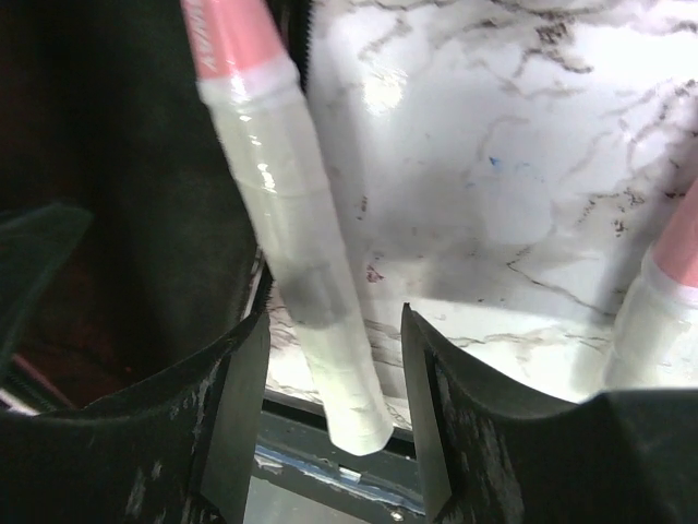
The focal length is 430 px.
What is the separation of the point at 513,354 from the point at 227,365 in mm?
108

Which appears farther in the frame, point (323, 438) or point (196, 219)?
point (323, 438)

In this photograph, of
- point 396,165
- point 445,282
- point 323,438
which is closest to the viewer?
point 396,165

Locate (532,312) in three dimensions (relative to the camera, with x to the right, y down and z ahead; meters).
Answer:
(0.061, 0.016, 0.143)

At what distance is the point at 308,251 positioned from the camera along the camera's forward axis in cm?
13.0

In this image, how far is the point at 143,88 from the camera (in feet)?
0.45

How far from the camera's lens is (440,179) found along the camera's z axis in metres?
0.13

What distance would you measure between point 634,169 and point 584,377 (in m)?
0.08

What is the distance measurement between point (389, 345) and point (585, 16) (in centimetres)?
13.5

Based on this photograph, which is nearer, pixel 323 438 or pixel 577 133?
pixel 577 133

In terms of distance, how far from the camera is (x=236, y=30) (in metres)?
0.10

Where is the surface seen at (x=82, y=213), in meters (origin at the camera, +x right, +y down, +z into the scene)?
(-0.075, -0.014, 0.119)

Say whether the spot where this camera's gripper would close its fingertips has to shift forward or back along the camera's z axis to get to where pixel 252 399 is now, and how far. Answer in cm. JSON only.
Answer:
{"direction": "back", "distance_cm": 2.8}

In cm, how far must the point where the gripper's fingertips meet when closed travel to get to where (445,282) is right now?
4.1

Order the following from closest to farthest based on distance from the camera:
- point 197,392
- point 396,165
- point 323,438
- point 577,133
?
point 197,392 < point 577,133 < point 396,165 < point 323,438

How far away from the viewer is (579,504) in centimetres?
4.1

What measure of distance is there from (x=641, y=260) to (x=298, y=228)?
96 millimetres

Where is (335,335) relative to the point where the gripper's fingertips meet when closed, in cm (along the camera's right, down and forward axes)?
(0.0, 0.5, 0.1)

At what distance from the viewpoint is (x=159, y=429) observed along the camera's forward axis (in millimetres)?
65

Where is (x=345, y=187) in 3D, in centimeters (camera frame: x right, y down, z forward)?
(-0.2, -2.5, 14.2)

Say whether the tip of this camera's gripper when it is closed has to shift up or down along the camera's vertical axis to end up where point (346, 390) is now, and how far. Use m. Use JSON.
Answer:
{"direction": "down", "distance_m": 0.029}

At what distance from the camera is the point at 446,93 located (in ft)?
0.36

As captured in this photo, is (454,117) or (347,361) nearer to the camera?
(454,117)

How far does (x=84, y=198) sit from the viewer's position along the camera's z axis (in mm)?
154

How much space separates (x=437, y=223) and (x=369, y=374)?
0.227ft

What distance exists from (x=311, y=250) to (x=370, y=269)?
37 mm

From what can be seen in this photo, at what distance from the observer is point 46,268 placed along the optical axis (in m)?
0.12
